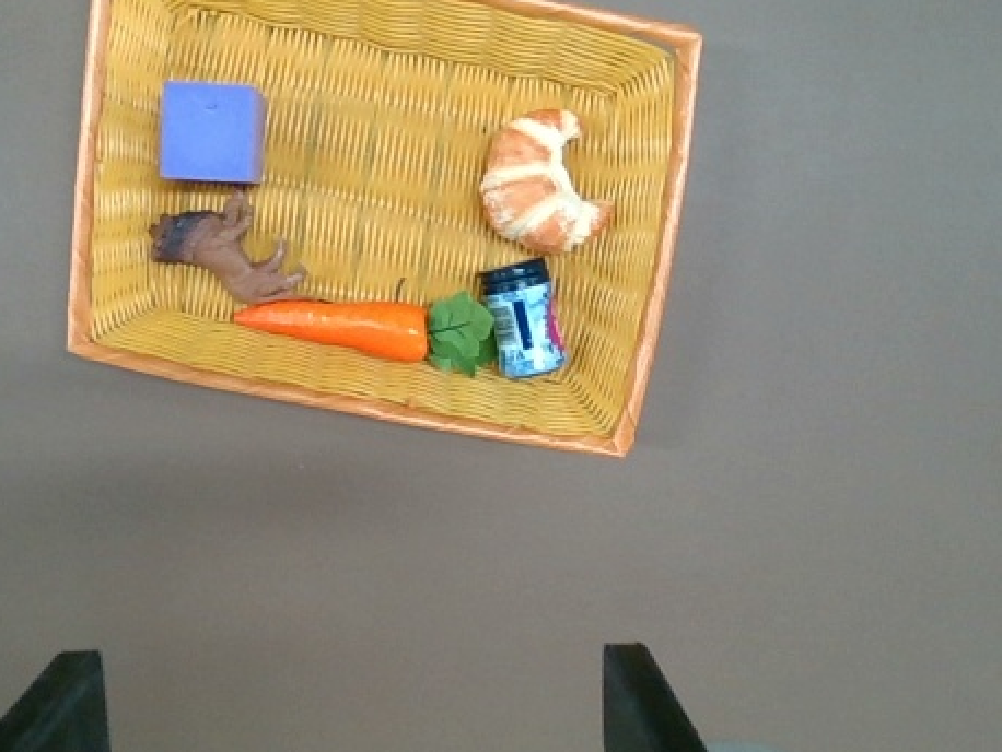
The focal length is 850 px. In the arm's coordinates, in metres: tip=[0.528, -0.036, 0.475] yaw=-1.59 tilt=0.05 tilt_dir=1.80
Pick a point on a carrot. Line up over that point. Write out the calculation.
Carrot: pixel (388, 331)
Where the gripper would land: (420, 356)
Offset right in the image ≈ -0.023 m
Offset up in the image ≈ 0.018 m
Image right, in the arm's axes = (cos(yaw), sin(yaw)) = (cos(-1.59), sin(-1.59)) = (-0.019, -1.000)
Image up, in the arm's axes = (-sin(yaw), cos(yaw)) = (1.000, -0.019)
Move = offset right · image right + offset up · image up = -0.023 · (-0.019, -1.000) + 0.018 · (1.000, -0.019) = (0.018, 0.023) m
Target = tip + move = (0.528, -0.036) + (0.018, 0.023) = (0.546, -0.013) m
Length of the move = √(0.018² + 0.023²) = 0.029 m
Lined up already (within 0.02 m)? 0.029 ≥ 0.02, so no
